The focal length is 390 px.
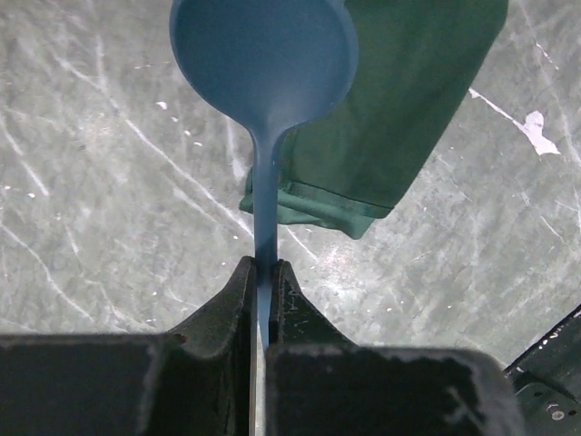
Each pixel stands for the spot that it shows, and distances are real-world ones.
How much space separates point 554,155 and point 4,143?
1.119 feet

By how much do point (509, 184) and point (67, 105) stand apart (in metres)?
0.277

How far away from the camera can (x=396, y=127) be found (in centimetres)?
21.2

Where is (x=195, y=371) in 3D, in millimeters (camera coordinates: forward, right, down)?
(43, -10, 17)

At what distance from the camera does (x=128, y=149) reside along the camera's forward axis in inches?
9.49

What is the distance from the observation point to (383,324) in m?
0.298

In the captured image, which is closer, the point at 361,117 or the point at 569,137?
the point at 361,117

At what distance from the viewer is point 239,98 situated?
0.319 ft

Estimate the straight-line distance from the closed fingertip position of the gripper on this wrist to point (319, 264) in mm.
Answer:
130

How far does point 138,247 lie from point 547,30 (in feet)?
0.918

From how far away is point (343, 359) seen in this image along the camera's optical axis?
33 mm

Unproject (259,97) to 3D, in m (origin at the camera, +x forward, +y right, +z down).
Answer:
(0.097, -0.008, -0.030)

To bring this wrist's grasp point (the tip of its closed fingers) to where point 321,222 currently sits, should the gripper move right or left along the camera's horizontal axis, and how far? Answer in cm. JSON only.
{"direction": "right", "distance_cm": 2.8}

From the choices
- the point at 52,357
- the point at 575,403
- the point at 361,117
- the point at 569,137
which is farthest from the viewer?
the point at 575,403

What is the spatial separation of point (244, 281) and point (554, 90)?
21.8 centimetres

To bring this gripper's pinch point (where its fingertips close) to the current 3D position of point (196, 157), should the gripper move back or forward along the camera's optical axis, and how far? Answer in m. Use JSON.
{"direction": "forward", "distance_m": 0.094}

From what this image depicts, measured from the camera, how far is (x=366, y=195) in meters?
0.223

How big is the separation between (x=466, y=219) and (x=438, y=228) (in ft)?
0.060

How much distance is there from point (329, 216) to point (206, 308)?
148 mm

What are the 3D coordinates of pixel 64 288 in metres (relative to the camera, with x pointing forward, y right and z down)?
(0.286, -0.167, 0.052)

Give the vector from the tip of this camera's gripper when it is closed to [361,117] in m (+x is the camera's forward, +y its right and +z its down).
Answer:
(0.058, 0.045, -0.071)

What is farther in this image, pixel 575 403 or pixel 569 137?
pixel 575 403

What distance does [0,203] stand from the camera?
10.12 inches

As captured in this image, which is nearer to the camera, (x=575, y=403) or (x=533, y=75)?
(x=533, y=75)

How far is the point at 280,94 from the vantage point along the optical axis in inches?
3.76

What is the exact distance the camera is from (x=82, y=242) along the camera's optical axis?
0.270m

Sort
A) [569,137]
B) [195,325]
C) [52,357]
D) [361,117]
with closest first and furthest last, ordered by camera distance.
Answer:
1. [52,357]
2. [195,325]
3. [361,117]
4. [569,137]
